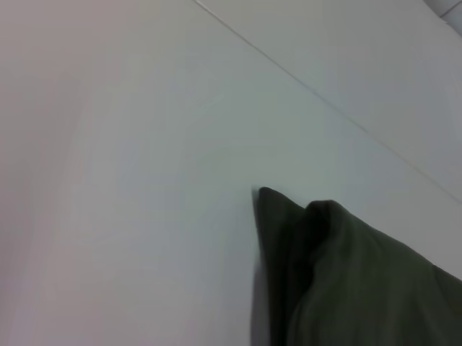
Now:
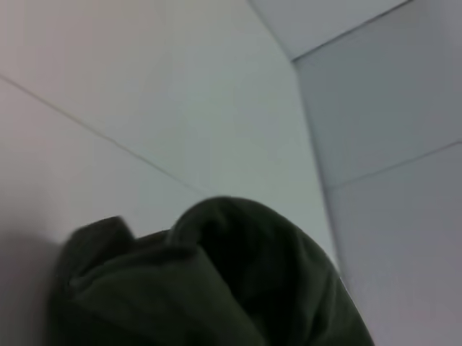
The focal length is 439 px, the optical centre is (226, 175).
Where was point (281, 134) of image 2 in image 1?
out of view
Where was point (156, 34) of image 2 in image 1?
[431, 85]
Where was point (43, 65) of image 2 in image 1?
[375, 112]
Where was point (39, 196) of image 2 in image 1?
[400, 213]
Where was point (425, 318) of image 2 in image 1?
out of view
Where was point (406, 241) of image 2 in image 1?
out of view
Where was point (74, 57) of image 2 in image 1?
[389, 105]
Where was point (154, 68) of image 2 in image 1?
[438, 114]
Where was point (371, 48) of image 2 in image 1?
out of view
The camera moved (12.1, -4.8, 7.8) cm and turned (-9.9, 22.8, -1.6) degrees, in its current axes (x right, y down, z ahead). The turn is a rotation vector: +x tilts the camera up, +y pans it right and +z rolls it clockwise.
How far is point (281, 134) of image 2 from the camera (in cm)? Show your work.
Same point in image 1: out of view, so can't triangulate
Estimated depth ≈ 87.2 cm
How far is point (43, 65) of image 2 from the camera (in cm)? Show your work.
Same point in image 1: (375, 112)
Lens distortion: small
Without the rotation = (375, 112) rotated by (9.9, -22.8, 1.6) degrees = (199, 38)
Shift in x = 199 − 43 = 156 px
Pixels from centre = 199 − 226 = -27 px
Depth = (focal length × move right − pixels from centre × move ahead) / shift = (439 × 12.1 − (-27) × 7.8) / 156 = (5311.9 − (-210.6)) / 156 = 5522.5 / 156 = 35.4 cm
